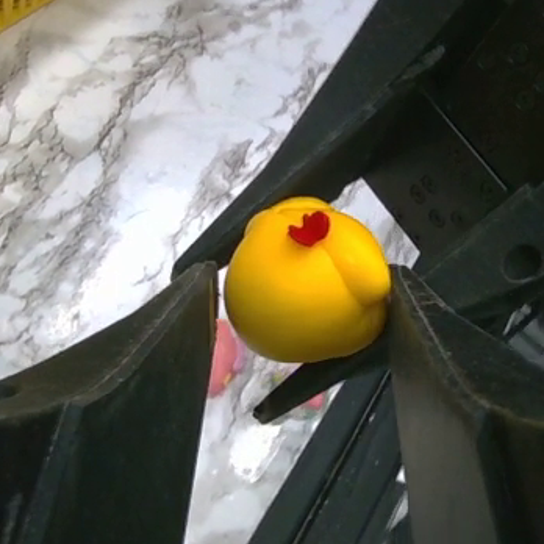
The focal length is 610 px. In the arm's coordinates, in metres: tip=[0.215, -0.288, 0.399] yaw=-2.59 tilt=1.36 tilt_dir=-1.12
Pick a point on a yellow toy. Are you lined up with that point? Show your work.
Yellow toy: at (310, 275)
Spot straight below the gripper: (300, 278)
Gap right in the image ~ -0.006 m
Gap up in the image ~ -0.007 m
Image right, in the arm's axes = (cos(yaw), sin(yaw)) = (cos(-2.59), sin(-2.59)) = (-0.852, -0.524)
Image up, in the arm's axes = (-sin(yaw), cos(yaw)) = (0.524, -0.852)
Move = gap right * image right + gap up * image up = -0.006 * (-0.852, -0.524) + (-0.007) * (0.524, -0.852) = (0.001, 0.009) m
Target = tip + move = (0.215, -0.288) + (0.001, 0.009) = (0.216, -0.279) m
Distance to move = sqrt(0.001**2 + 0.009**2) = 0.009 m
Lined up (within 0.02 m)? 0.009 < 0.02, so yes
